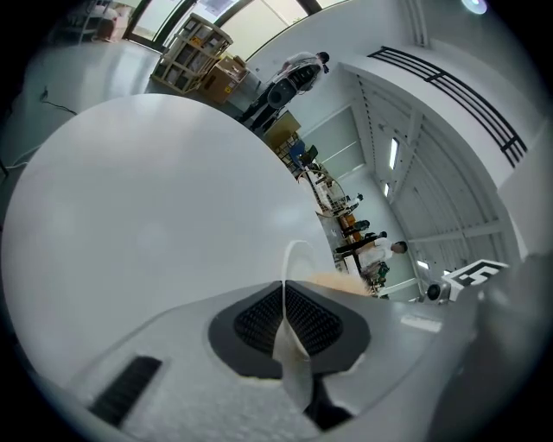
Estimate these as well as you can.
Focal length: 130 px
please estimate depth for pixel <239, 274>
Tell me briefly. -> Measured from the camera, pixel <239, 274> is 125 mm away.
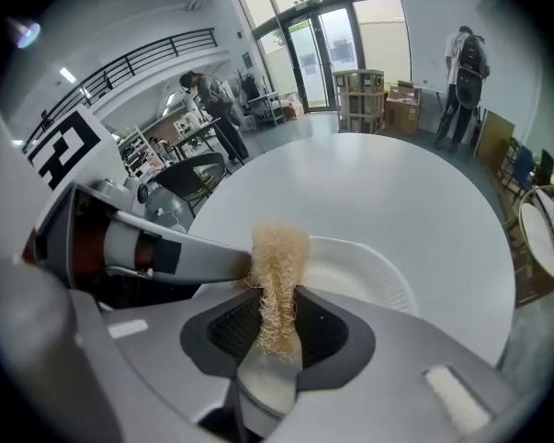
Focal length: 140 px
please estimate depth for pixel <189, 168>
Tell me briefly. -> Measured from the camera, pixel <189, 168> is 802 mm away.
